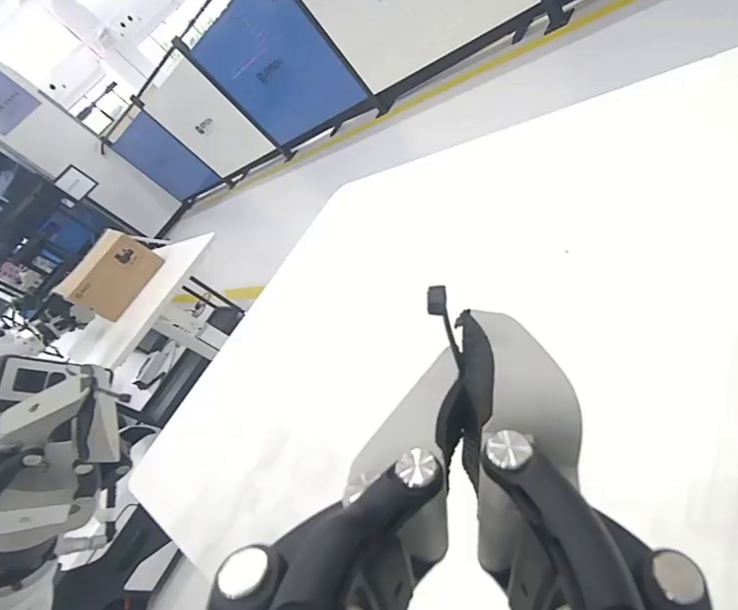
What distance is the spot at (681, 372) from the camera at?

roughly 22.2 cm

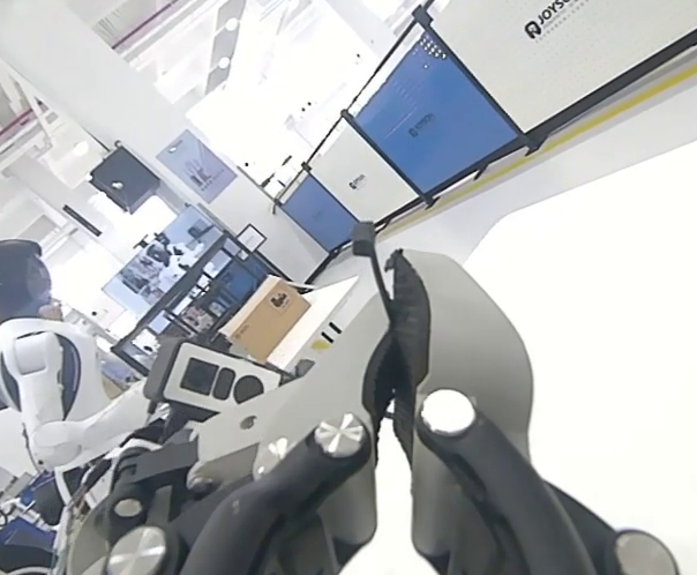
What distance is the spot at (388, 77) from the camera at?

roughly 350.2 cm

